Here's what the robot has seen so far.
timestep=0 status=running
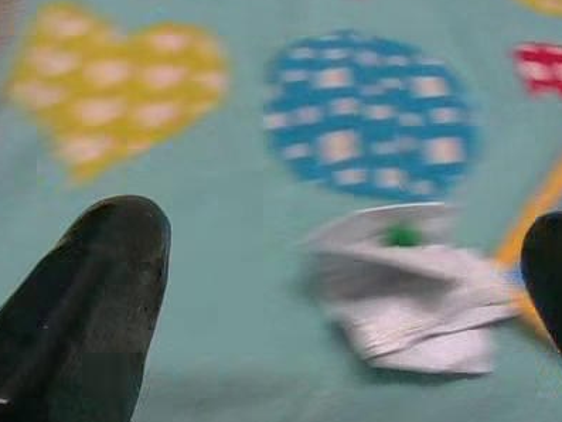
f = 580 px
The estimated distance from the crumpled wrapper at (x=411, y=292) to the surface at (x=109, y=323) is twenty centimetres.
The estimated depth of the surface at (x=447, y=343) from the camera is twenty-five centimetres.
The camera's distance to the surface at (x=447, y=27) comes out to forty centimetres.
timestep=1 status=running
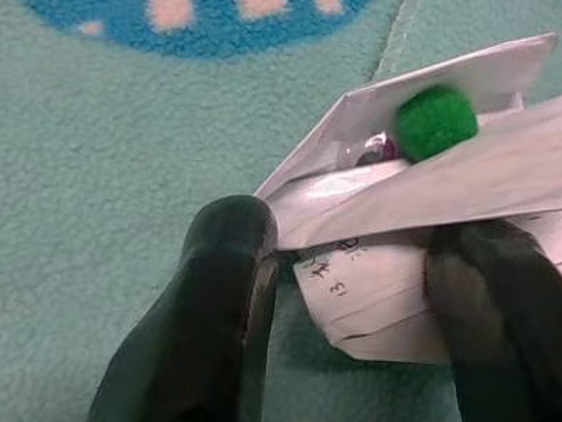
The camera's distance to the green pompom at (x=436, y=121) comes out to eleven centimetres.
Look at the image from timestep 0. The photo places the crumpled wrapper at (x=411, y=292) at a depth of twenty-five centimetres.
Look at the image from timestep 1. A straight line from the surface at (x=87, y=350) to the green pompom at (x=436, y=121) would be eight centimetres long.
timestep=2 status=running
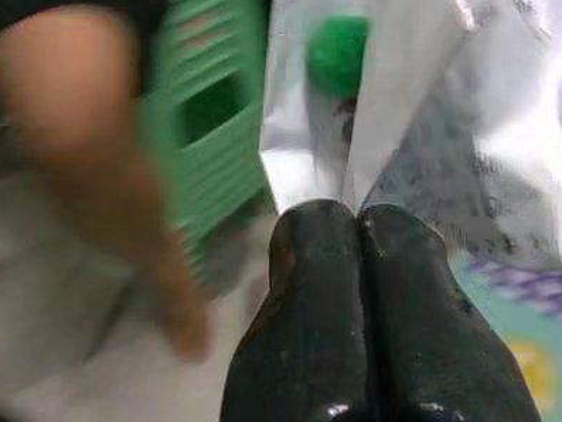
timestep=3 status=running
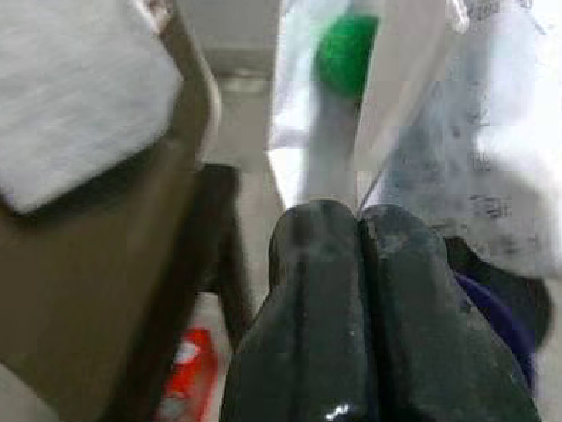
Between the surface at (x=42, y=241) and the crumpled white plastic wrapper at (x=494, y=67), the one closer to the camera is the crumpled white plastic wrapper at (x=494, y=67).
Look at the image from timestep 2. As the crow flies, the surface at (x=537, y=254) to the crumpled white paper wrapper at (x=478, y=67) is four centimetres.
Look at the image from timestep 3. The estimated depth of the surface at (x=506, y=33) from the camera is ten centimetres.
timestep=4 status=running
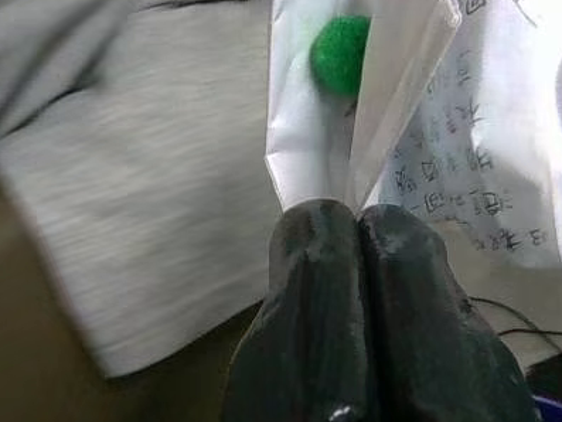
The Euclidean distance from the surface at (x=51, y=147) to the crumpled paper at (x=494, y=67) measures eighteen centimetres.
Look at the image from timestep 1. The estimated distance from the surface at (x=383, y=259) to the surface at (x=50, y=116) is seven centimetres.
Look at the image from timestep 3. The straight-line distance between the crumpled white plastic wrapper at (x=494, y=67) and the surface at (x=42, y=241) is twenty-seven centimetres.
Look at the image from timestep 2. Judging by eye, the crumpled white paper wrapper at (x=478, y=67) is ten centimetres from the camera.
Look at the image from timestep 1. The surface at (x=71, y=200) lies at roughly eleven centimetres from the camera.
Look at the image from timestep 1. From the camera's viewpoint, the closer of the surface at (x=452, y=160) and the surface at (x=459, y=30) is the surface at (x=452, y=160).
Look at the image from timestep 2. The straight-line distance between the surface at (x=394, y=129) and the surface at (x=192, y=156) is eighty-three centimetres.
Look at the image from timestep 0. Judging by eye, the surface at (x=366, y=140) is thirty-three centimetres from the camera.
